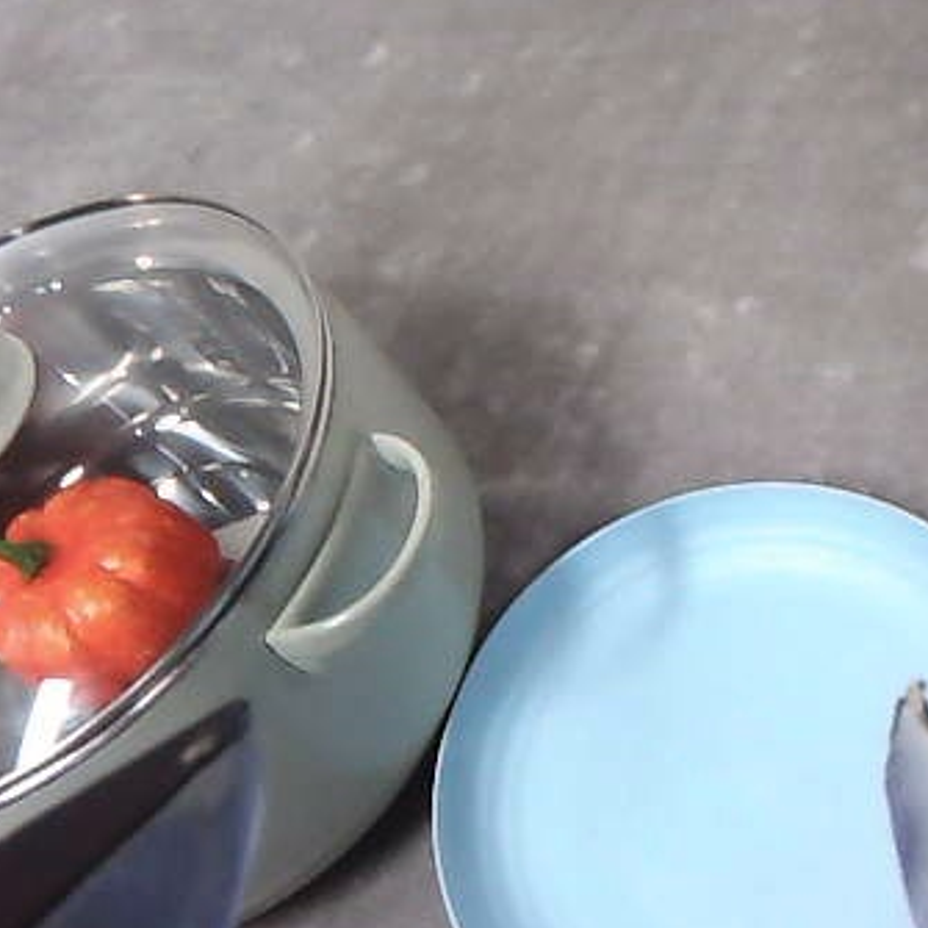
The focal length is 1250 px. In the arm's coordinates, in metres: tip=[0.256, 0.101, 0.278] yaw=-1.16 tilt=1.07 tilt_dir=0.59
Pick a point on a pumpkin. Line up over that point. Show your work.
Pumpkin: at (92, 583)
Going straight down, the gripper lands: below the picture
Error right in the picture ≈ -0.215 m
Error up in the picture ≈ 0.166 m
Picture right, in the arm's axes = (cos(yaw), sin(yaw)) = (cos(-1.16), sin(-1.16)) = (0.399, -0.917)
Picture up, in the arm's axes = (-sin(yaw), cos(yaw)) = (0.917, 0.399)
Move = error right * picture right + error up * picture up = -0.215 * (0.399, -0.917) + 0.166 * (0.917, 0.399) = (0.066, 0.263) m
New position = tip + move = (0.256, 0.101) + (0.066, 0.263) = (0.322, 0.364) m
Distance to move = sqrt(0.066^2 + 0.263^2) = 0.271 m
Lined up already (within 0.02 m)? 0.271 >= 0.02, so no
